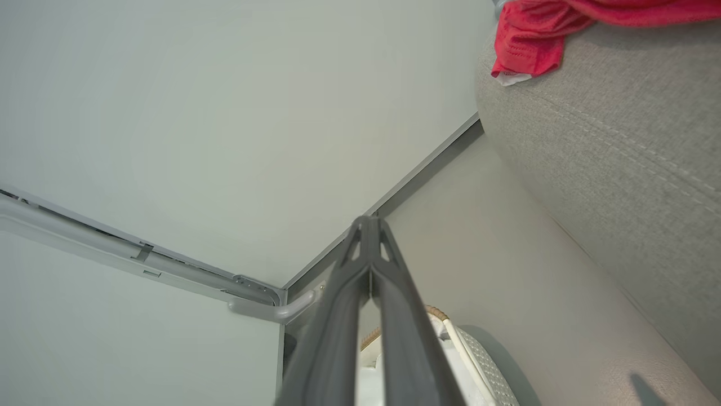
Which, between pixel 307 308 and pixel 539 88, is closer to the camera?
pixel 539 88

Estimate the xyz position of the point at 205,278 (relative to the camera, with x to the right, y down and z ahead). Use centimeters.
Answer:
(-44.8, 22.0, 78.9)

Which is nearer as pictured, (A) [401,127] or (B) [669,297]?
(B) [669,297]

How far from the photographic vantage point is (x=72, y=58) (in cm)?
44.6

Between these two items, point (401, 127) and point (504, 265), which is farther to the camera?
point (401, 127)

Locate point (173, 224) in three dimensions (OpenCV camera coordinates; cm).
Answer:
(-48.4, 5.7, 70.3)

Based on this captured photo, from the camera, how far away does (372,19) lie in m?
0.502

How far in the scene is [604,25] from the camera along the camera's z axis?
18.3 centimetres

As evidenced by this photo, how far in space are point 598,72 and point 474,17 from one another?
0.438m

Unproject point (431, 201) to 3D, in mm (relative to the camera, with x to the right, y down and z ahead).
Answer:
(187, -1, 723)

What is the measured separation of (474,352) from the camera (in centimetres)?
35.4

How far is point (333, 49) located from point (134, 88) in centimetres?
38.0

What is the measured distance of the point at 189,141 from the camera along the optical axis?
1.910 ft

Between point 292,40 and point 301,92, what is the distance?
3.67 inches

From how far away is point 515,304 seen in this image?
461 millimetres

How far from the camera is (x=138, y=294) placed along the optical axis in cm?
60.0

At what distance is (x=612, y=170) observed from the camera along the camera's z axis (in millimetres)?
174

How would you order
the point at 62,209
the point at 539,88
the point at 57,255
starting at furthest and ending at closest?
1. the point at 62,209
2. the point at 57,255
3. the point at 539,88

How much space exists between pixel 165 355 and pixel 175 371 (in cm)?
4.0

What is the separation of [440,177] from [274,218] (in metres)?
0.462

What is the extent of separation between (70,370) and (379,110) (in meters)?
0.755

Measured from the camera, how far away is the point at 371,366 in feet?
1.570

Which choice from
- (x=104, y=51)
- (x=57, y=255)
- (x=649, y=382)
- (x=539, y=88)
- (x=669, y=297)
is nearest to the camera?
(x=669, y=297)
